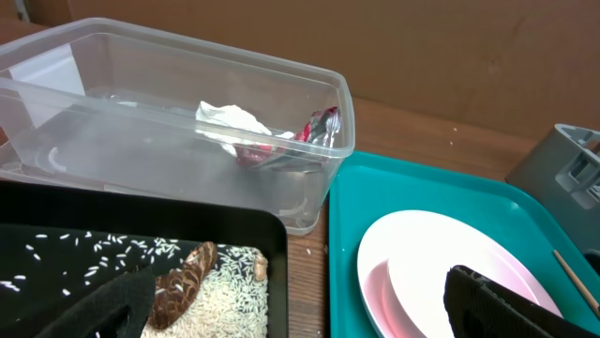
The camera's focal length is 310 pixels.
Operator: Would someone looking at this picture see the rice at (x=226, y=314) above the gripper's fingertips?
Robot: No.
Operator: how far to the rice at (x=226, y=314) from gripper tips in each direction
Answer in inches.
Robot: Left 2.2 in, down 4.8 in and forward 3.3 in.
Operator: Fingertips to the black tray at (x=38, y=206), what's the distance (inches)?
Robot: 9.9 in.
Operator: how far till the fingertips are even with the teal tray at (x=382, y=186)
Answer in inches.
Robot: 10.8 in.
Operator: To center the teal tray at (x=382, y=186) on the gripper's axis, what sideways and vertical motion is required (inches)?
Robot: Right 4.1 in and down 4.7 in.
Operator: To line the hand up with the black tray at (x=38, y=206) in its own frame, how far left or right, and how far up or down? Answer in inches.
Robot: Left 8.2 in and down 2.3 in.
